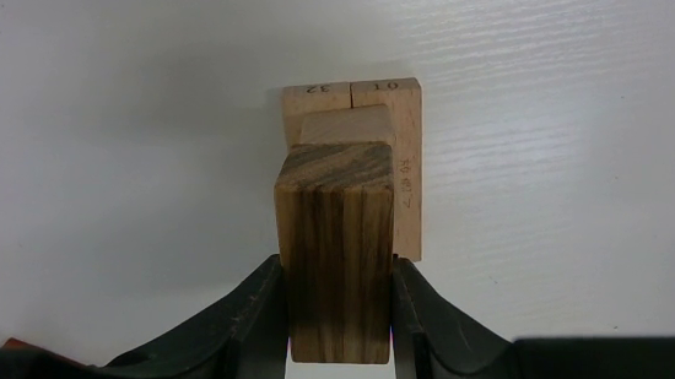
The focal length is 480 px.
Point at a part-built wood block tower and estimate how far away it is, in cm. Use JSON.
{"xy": [350, 179], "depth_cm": 12.2}
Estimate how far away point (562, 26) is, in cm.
17.1
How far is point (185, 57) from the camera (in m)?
0.17
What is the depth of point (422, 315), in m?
0.09
